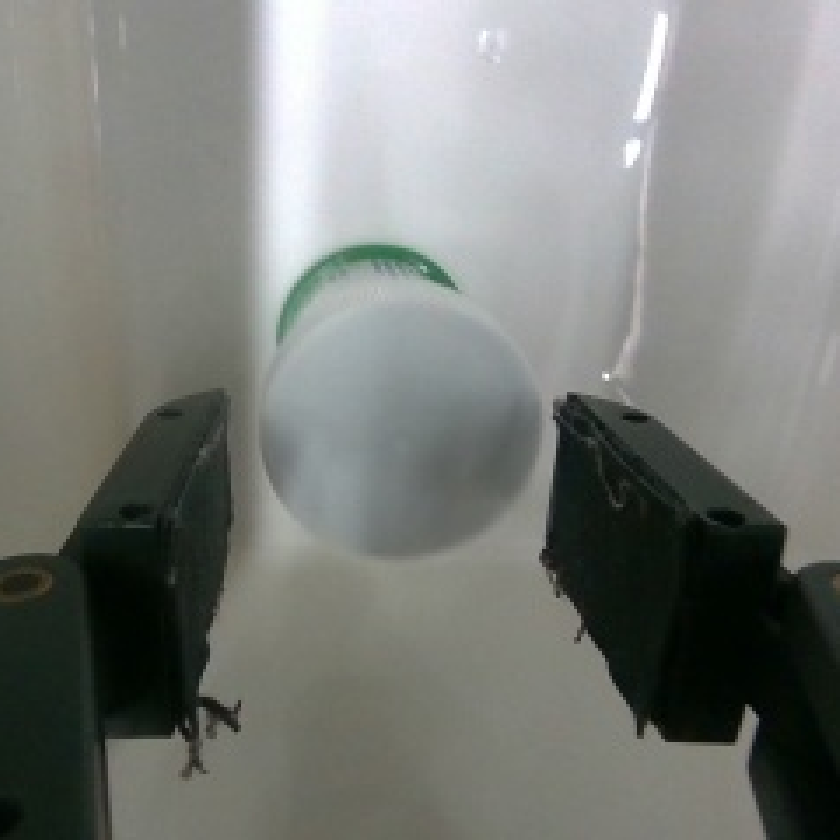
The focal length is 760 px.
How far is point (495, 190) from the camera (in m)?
0.151
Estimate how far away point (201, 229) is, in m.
0.153
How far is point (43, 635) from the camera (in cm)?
6.3
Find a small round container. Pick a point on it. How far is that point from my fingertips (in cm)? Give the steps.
Where the fingertips would meet: at (377, 463), depth: about 11.2 cm
Small round container: at (404, 411), depth: about 11.2 cm
Forward = object depth - fingertip depth = 11.2 - 11.2 = 0.0 cm
Right of the fingertips: about 0.4 cm
Down from the fingertips: about -0.8 cm
Distance = sqrt(forward^2 + right^2 + down^2) = sqrt(0.0^2 + 0.4^2 + (-0.8)^2) = 0.9 cm
